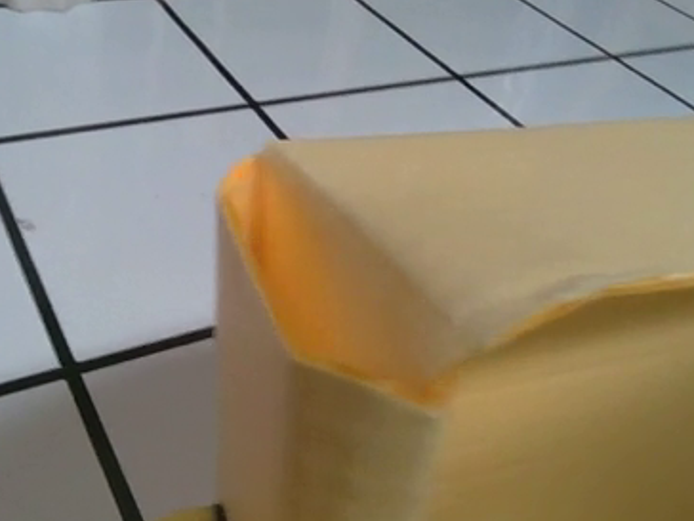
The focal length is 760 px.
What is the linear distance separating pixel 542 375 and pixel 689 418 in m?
0.042

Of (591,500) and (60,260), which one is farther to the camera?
(60,260)

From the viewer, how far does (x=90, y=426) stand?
0.162 metres

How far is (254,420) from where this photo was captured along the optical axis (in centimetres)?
6.9

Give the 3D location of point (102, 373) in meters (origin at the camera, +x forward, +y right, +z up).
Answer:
(0.173, -0.058, -0.027)

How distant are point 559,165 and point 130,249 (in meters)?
0.150

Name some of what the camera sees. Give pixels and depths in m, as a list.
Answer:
- yellow paper box (616, 384): 0.129 m

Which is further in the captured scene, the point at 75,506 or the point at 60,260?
the point at 60,260

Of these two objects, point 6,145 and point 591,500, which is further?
point 6,145

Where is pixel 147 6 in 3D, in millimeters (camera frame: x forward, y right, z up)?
(328, -88, 112)

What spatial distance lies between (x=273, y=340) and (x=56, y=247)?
15.9 cm

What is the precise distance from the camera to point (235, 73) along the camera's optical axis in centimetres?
29.8

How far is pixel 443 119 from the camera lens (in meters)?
0.302

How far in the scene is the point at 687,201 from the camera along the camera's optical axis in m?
0.078

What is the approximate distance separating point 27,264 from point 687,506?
0.166m

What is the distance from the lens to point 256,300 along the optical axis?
6.7cm

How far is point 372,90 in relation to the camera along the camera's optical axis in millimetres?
309

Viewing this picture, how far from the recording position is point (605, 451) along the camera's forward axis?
136 millimetres
